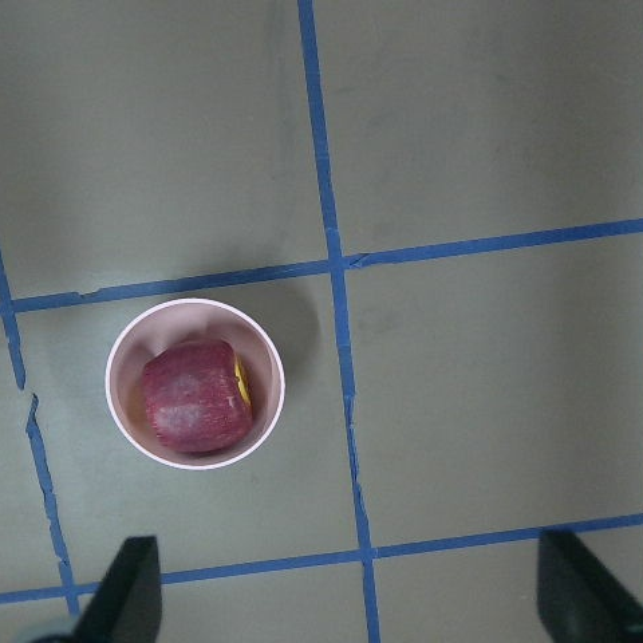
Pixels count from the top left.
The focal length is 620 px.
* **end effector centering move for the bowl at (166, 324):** 0.11 m to the left; 0.03 m up.
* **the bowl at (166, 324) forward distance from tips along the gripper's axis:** 0.30 m.
